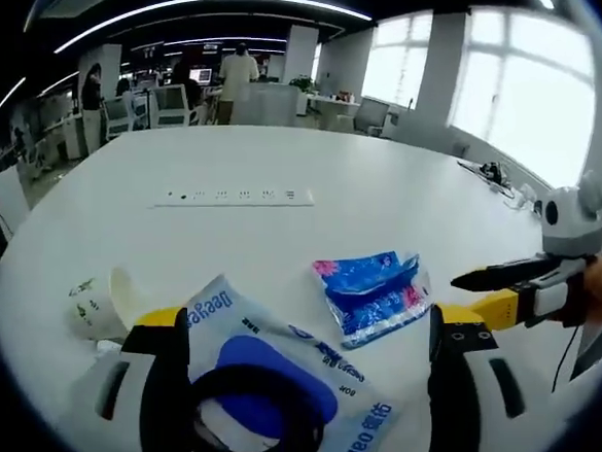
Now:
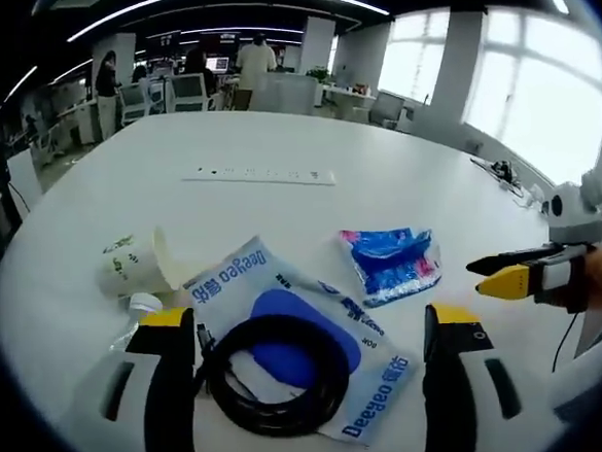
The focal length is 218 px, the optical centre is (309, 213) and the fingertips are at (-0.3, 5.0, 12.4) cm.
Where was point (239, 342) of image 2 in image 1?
[205, 391]
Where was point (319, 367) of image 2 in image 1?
[290, 419]
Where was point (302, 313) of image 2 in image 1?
[270, 362]
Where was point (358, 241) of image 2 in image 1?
[336, 273]
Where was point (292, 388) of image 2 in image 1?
[265, 439]
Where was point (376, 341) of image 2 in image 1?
[354, 388]
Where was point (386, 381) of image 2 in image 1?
[366, 429]
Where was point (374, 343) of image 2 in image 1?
[352, 390]
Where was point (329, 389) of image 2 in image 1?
[301, 443]
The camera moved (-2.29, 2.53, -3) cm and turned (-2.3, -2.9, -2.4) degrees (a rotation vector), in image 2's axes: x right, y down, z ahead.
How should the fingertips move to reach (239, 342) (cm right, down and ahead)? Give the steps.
Same point in image 1: (205, 391)
Lens distortion: too large to triangulate
Estimated depth: about 15.2 cm
Right of the camera: about -5.8 cm
Down from the camera: about 10.7 cm
Offset = (right, down, depth) - fingertips = (-5.8, 10.7, 15.2) - (-0.3, 5.0, 12.4) = (-5.5, 5.7, 2.8) cm
Between the fingers? no
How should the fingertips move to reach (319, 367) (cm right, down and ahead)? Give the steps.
Same point in image 1: (290, 419)
Lens distortion: too large to triangulate
Estimated depth: about 14.8 cm
Right of the camera: about 0.9 cm
Down from the camera: about 12.7 cm
Offset = (right, down, depth) - fingertips = (0.9, 12.7, 14.8) - (-0.3, 5.0, 12.4) = (1.2, 7.7, 2.4) cm
Between the fingers? no
